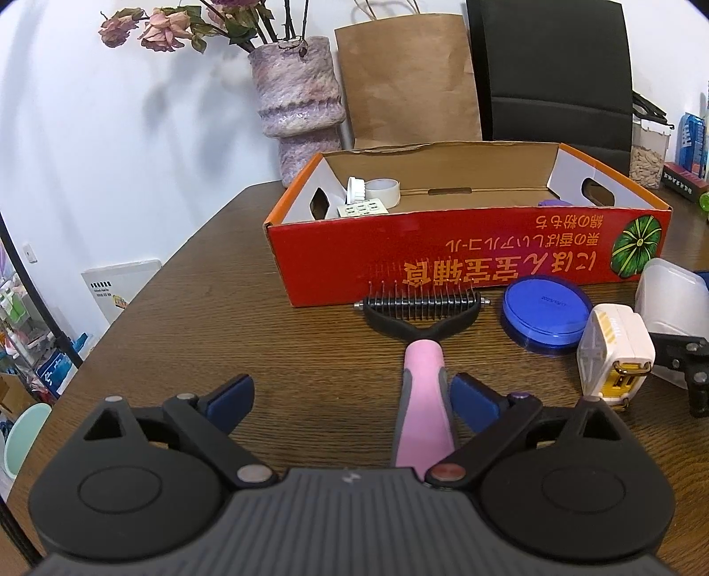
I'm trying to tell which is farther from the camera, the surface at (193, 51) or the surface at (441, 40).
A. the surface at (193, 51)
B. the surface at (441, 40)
A.
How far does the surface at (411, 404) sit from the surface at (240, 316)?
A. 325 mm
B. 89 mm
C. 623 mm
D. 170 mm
D.
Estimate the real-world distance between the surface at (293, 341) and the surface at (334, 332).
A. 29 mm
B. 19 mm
A.
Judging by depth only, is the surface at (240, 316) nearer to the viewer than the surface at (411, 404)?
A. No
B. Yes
A.
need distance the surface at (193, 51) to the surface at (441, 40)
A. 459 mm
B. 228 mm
A.
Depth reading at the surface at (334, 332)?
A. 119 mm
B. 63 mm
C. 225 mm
C.
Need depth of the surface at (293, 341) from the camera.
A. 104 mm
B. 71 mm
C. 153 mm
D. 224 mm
D.
